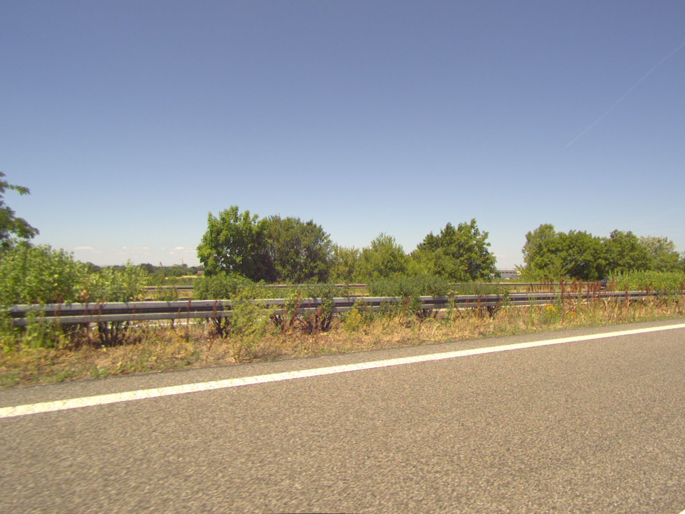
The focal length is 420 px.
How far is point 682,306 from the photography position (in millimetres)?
15612

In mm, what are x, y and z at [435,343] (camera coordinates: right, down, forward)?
(1673, 1494, 7716)

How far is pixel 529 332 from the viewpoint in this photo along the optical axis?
932 cm

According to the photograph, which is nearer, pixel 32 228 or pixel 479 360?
pixel 479 360

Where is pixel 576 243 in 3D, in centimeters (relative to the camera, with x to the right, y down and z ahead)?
(3144, -169, 5877)

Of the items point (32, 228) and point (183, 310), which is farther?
point (32, 228)

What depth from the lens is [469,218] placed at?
48.8 m

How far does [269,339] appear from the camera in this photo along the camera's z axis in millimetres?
7348

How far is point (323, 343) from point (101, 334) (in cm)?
409

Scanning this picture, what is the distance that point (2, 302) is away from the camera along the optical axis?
19.1ft

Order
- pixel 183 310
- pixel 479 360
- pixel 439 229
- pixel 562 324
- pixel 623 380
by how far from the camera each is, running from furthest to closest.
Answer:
pixel 439 229 → pixel 562 324 → pixel 183 310 → pixel 479 360 → pixel 623 380

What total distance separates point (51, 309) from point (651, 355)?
9576 millimetres

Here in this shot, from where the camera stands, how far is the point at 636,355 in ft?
23.8

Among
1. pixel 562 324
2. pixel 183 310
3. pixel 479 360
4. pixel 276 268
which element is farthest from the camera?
pixel 276 268

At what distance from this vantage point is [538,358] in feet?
22.7

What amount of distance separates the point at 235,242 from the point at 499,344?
26206mm

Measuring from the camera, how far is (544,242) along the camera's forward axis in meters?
61.8

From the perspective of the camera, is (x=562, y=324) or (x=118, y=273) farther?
(x=562, y=324)

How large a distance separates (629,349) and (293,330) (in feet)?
19.8

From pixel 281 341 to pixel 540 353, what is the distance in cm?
433

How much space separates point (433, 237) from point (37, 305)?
4569 cm

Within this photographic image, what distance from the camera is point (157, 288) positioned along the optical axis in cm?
706

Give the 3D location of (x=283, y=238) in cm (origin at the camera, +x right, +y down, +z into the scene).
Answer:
(-491, -146, 3469)
